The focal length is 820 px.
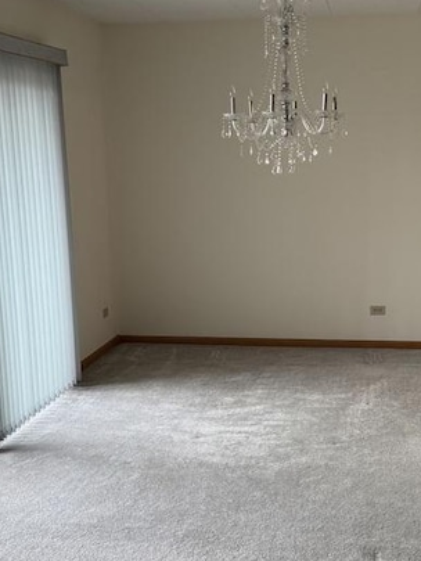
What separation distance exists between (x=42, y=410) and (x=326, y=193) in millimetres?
2737

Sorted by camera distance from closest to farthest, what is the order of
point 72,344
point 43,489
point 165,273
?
point 43,489 → point 72,344 → point 165,273

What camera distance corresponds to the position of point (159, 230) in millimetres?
6606

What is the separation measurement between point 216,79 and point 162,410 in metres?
2.68

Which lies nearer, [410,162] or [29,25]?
[29,25]

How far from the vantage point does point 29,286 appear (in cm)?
483

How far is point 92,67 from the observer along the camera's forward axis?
6176 mm

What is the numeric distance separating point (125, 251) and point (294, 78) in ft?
6.21

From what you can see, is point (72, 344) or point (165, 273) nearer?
point (72, 344)

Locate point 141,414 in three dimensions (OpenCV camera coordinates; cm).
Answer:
(-41, 81, 494)

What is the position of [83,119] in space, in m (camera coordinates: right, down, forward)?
(-0.90, -1.14, 6.01)

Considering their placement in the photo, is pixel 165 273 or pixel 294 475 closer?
pixel 294 475

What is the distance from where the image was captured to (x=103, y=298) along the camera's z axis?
642cm

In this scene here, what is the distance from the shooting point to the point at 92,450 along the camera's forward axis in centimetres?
436

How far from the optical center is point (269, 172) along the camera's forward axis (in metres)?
6.38

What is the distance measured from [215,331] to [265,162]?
141 cm

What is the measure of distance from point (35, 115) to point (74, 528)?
2526 mm

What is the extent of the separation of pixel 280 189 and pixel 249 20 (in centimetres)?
125

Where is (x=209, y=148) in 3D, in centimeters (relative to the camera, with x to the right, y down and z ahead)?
(0, -101, 642)

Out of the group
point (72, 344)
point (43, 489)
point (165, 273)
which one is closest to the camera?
point (43, 489)

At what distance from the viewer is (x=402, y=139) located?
614 centimetres

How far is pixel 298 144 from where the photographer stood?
625 centimetres

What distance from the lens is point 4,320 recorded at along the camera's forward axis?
14.8ft
